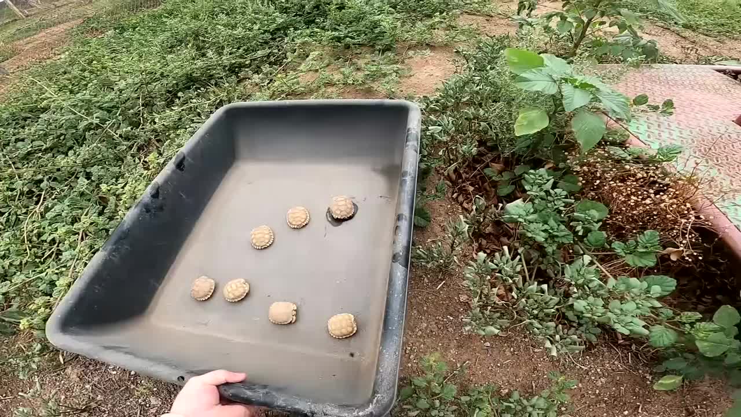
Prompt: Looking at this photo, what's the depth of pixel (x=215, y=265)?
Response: Roughly 115.6 cm

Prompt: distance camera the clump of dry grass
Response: Roughly 104.5 cm

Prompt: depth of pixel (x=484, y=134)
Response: Roughly 129.7 cm

